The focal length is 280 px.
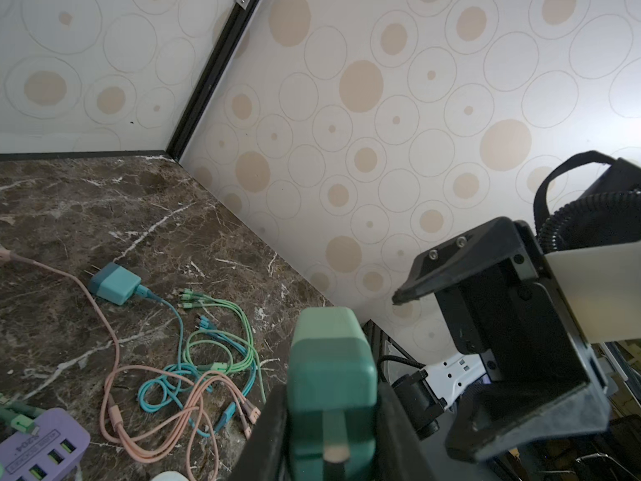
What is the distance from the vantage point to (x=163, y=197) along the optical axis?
0.615 metres

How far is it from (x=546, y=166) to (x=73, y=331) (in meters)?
0.889

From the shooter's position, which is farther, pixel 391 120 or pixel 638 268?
pixel 391 120

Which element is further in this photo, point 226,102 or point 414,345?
point 414,345

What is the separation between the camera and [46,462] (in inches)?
9.48

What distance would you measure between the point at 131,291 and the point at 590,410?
18.77 inches

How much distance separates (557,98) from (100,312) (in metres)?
0.891

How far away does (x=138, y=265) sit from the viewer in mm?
461

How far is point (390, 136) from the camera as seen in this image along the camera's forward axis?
2.205 ft

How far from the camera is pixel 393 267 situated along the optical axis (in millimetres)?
766

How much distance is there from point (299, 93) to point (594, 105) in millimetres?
643

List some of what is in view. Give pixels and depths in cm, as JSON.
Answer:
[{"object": "plug", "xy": [332, 379], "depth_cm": 8.2}, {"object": "blue charger", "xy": [114, 283], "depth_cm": 38.5}]

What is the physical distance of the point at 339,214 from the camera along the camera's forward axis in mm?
759

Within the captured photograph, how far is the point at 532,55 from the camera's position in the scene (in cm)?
56.2

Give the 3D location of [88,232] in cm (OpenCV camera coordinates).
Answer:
(-36.1, -1.1, 44.5)

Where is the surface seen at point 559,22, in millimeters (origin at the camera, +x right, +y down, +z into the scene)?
(478, -406, 537)

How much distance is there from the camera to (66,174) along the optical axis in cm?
49.7

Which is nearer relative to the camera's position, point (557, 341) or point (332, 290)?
point (557, 341)
